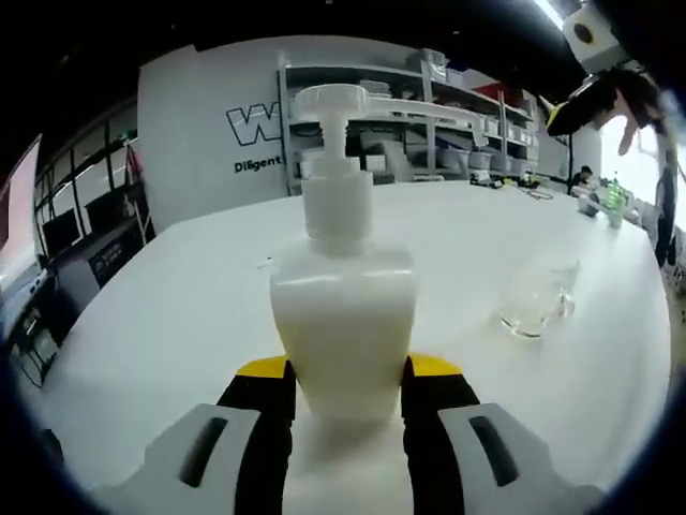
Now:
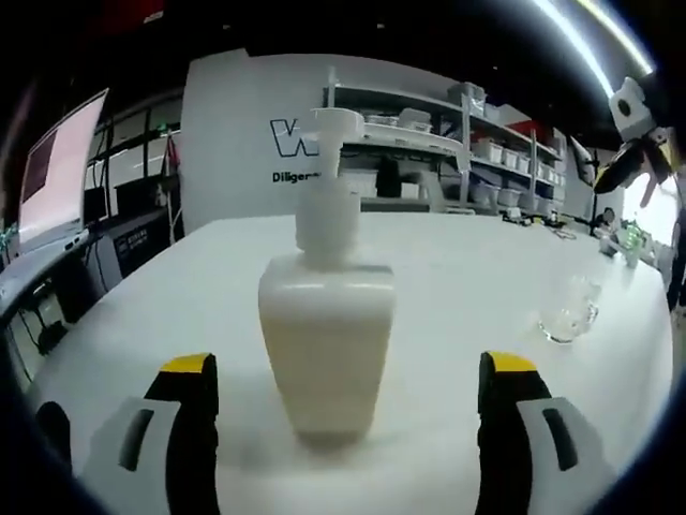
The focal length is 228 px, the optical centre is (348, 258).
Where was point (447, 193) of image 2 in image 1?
[414, 161]
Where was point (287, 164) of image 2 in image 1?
[248, 153]
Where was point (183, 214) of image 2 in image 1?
[152, 220]
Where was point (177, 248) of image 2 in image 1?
[135, 262]
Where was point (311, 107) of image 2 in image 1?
[266, 92]
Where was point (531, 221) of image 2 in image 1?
[501, 183]
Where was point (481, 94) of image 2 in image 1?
[442, 60]
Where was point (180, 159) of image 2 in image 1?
[142, 165]
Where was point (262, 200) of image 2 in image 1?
[226, 192]
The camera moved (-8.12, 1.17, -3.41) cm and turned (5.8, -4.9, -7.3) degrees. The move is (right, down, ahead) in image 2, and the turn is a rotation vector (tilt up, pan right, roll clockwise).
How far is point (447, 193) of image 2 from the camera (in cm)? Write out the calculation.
In image 1: (414, 161)
Lens distortion: too large to triangulate
Depth by eye ≈ 267.9 cm
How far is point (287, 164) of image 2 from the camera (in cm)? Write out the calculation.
In image 1: (248, 153)
Lens distortion: too large to triangulate
Depth by eye ≈ 239.5 cm
